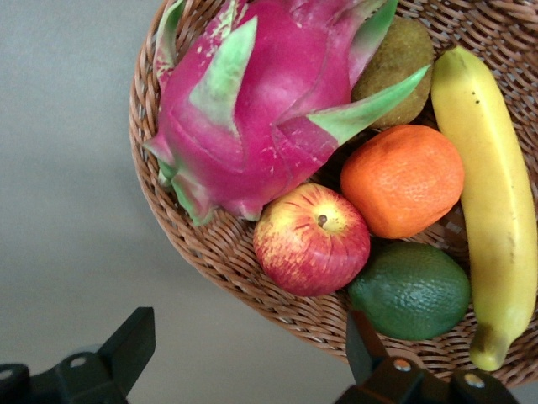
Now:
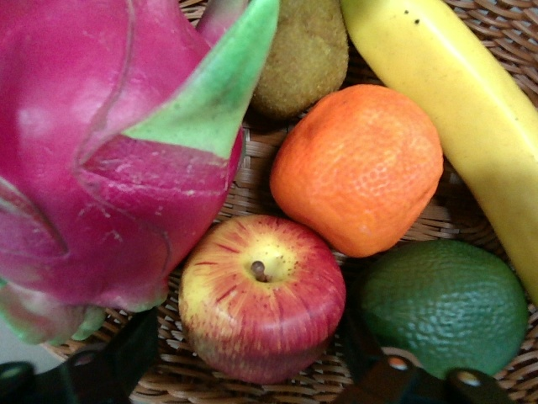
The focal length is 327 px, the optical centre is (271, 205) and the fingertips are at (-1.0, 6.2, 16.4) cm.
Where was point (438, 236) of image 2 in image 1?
[433, 246]
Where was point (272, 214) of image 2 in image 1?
[335, 190]
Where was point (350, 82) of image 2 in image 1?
[417, 119]
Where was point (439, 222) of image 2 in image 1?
[437, 236]
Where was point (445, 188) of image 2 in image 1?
[450, 215]
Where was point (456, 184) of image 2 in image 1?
[458, 214]
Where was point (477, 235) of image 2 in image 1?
[459, 254]
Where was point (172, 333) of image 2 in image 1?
[237, 246]
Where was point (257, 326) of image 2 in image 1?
[316, 251]
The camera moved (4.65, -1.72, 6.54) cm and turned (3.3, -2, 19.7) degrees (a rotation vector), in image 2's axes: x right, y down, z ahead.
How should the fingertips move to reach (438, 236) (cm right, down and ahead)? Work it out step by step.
Same point in image 1: (433, 246)
Lens distortion: small
Without the rotation = (433, 246) rotated by (-3.3, 2, -19.7) degrees = (456, 205)
Disparity in y = 205 - 236 = -31 px
Pixels from centre = 205 - 205 = 0 px
Depth = (focal length · move down - pixels from centre · move ahead) / disparity = (327 · (-1.72) - 0 · 6.54) / (-31) = (-562.44 - 0) / (-31) = -562.44 / (-31) = 18.1 cm
Right of the camera = (x - centre x) · depth / focal length = (438 - 271) · 18.1 / 327 = 9.2 cm
Down from the camera = (y - centre y) · depth / focal length = (236 - 205) · 18.1 / 327 = 1.7 cm
From the fingertips = (right, down, depth) - fingertips = (9.2, 1.7, 18.1) - (-1.0, 6.2, 16.4) = (10.2, -4.5, 1.7) cm
If I closed now, would that point be between the fingertips? no
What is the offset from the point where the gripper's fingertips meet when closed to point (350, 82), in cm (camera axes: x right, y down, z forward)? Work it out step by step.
Same point in image 1: (417, 119)
Lens distortion: small
Without the rotation = (417, 119) rotated by (-3.3, 2, -19.7) degrees = (393, 92)
Disparity in x = 393 - 350 = 43 px
Pixels from centre = 393 - 271 = 122 px
Depth = (focal length · move right - pixels from centre · move ahead) / disparity = (327 · 4.65 - 122 · 6.54) / 43 = (1520.55 - 797.88) / 43 = 722.67 / 43 = 16.8 cm
Right of the camera = (x - centre x) · depth / focal length = (350 - 271) · 16.8 / 327 = 4.1 cm
Down from the camera = (y - centre y) · depth / focal length = (82 - 205) · 16.8 / 327 = -6.3 cm
From the fingertips = (right, down, depth) - fingertips = (4.1, -6.3, 16.8) - (-1.0, 6.2, 16.4) = (5.1, -12.5, 0.4) cm
If I closed now, would that point be between the fingertips? no
